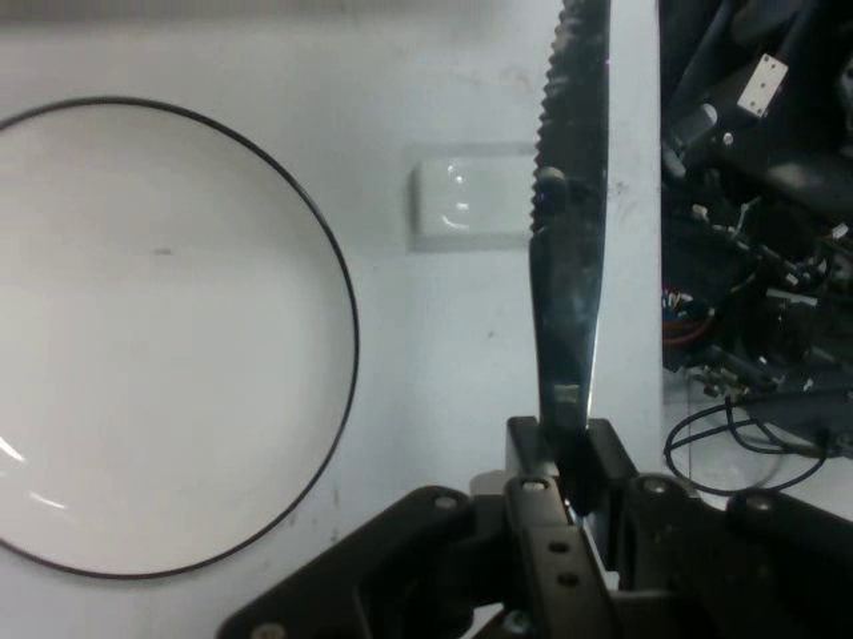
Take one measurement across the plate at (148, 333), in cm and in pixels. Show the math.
Actual size ~ 17.7 cm
Edge pixels: (179, 108), (179, 571)
Size in pixels = 571 - 108 = 463 px
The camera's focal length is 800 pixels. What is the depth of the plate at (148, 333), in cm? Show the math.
Distance from the camera = focal length * actual size / size in pixels = 800 * 17.7 / 463 = 30.6 cm
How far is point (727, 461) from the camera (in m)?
0.931
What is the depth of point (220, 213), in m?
0.316
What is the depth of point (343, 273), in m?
0.299
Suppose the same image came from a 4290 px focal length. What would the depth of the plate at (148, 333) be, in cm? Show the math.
Distance from the camera = focal length * actual size / size in pixels = 4290 * 17.7 / 463 = 164.0 cm
